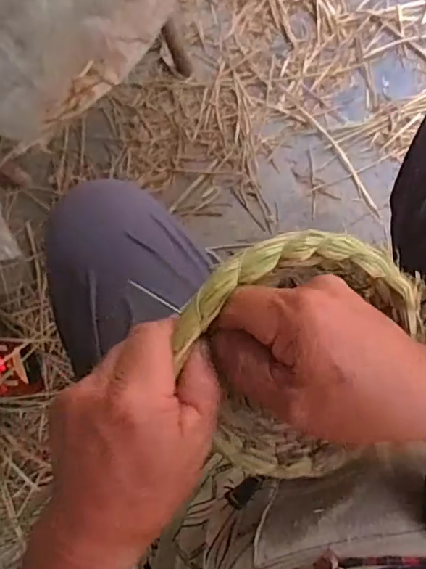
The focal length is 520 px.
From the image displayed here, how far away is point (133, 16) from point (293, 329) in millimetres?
556

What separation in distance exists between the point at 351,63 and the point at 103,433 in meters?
0.88

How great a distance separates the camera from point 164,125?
38.91 inches

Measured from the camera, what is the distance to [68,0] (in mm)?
627

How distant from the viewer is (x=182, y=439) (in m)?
0.27

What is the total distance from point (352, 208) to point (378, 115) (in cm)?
16.6

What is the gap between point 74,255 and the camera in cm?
45.7

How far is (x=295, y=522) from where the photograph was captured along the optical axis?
0.30 m

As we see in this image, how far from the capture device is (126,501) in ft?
0.85

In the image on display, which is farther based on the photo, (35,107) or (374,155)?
(374,155)

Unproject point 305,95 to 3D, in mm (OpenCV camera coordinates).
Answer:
(170, -320, 955)

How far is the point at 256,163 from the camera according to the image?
37.49 inches

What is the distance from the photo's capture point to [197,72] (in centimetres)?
98.8

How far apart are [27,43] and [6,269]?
20.24 inches

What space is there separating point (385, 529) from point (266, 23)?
91.4cm

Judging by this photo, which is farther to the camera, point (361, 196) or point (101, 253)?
point (361, 196)

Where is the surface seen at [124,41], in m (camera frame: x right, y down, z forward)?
(-0.096, -0.276, 0.676)

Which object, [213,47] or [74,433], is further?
[213,47]

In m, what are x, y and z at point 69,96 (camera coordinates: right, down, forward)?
(-0.160, -0.210, 0.672)

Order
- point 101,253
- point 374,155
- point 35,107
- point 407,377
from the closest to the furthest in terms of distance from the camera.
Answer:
point 407,377 → point 101,253 → point 35,107 → point 374,155

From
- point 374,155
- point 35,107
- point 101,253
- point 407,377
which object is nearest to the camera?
point 407,377

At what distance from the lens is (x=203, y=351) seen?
0.965 ft

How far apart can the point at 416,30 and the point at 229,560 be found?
0.94 m
